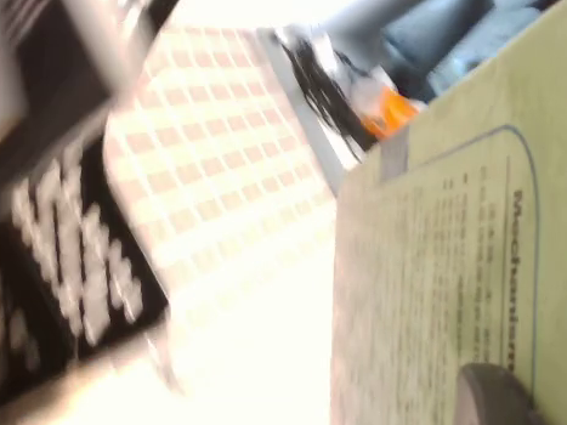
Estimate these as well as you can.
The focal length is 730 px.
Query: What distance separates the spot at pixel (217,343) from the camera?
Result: Looks like 68.5 centimeters.
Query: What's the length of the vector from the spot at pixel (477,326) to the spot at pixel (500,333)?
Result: Looks like 1.0 centimeters.
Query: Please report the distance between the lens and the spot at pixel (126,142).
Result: 74.4 centimeters from the camera.
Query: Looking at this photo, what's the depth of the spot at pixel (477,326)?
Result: 11.9 centimeters.
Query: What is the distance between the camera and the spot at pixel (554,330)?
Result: It's about 9.2 centimeters away.
